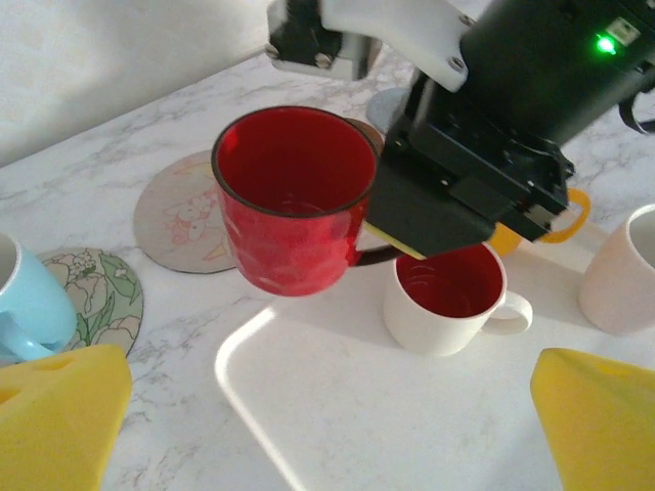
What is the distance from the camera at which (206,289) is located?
1.276 ft

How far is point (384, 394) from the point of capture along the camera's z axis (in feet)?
1.072

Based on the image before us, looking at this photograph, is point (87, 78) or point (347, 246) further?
point (87, 78)

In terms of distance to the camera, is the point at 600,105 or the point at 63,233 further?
the point at 63,233

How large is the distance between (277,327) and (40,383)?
0.294 m

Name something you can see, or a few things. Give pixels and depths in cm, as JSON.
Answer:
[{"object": "red cup", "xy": [297, 194], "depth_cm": 28.6}, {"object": "light blue cup", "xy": [26, 297], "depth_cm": 28.9}, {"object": "pale pink cup", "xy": [619, 271], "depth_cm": 29.9}, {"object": "green floral coaster", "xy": [102, 297], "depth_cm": 38.3}, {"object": "drawing", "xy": [184, 210], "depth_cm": 44.5}]

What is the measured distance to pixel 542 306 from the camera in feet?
1.210

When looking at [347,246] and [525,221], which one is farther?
[347,246]

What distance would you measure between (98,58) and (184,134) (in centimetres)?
13.5

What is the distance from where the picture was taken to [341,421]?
315 mm

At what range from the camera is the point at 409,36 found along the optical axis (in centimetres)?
13.3

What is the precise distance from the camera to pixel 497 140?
0.449ft

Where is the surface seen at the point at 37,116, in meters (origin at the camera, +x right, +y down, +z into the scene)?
(-0.356, -0.158, 0.489)

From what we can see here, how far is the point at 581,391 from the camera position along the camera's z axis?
7.8cm

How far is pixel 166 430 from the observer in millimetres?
316

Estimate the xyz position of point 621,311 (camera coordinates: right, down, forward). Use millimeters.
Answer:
(239, 55, 320)

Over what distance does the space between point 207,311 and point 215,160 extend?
8.17 inches

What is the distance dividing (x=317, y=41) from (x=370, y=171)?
3.44 inches
